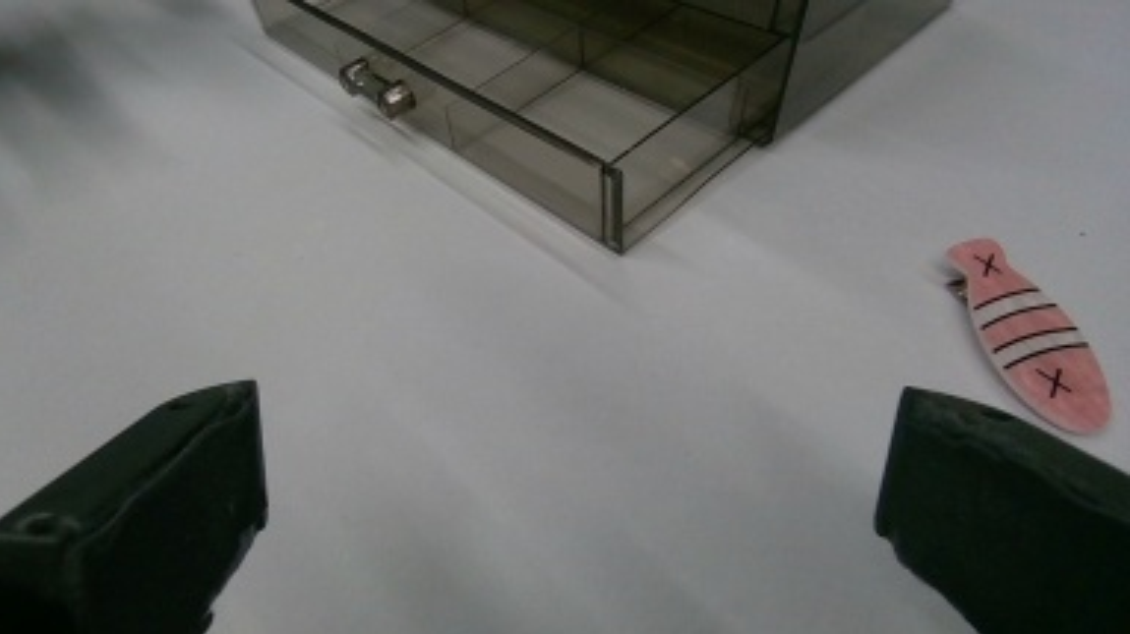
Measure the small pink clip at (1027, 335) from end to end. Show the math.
Physical size ≈ 5.6 cm
Edges: (965, 242), (1091, 431)
Size in the image = √((1091 - 965)² + (431 - 242)²) = 227 px
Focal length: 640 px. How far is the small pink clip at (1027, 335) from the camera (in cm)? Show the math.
Distance = focal length · physical size / size in the image = 640 · 5.6 / 227 = 15.8 cm
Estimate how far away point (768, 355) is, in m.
0.164
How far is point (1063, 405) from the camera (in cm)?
14.5
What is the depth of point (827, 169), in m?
0.207
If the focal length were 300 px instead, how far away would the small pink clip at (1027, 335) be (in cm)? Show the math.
Distance = focal length · physical size / size in the image = 300 · 5.6 / 227 = 7.4 cm
